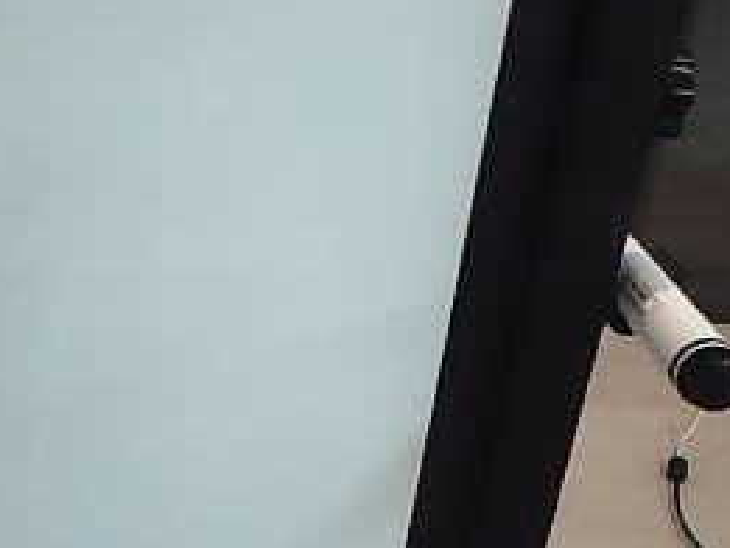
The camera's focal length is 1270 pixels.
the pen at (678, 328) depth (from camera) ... 28.9 cm
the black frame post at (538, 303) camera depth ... 31.5 cm
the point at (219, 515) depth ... 34.7 cm
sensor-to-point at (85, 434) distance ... 33.1 cm
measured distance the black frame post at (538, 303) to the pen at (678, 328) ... 3.8 cm
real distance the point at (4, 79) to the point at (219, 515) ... 13.3 cm
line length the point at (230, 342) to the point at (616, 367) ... 178.5 cm
